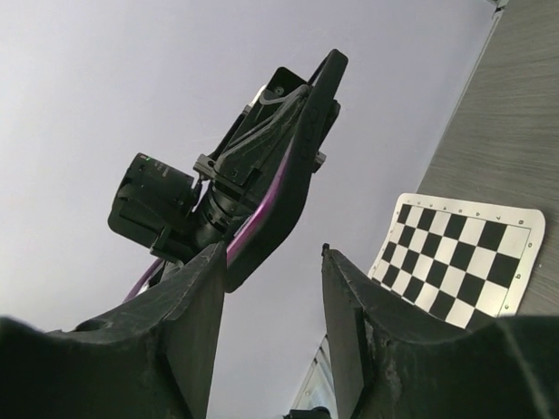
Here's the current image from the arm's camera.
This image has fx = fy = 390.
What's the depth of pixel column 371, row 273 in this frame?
29.5 inches.
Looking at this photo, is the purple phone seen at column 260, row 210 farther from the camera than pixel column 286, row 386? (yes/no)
No.
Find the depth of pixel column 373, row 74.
28.5 inches.
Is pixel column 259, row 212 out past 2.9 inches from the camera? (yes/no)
Yes.
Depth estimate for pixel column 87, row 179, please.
26.7 inches.
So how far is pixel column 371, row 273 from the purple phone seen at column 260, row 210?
25.3 inches.
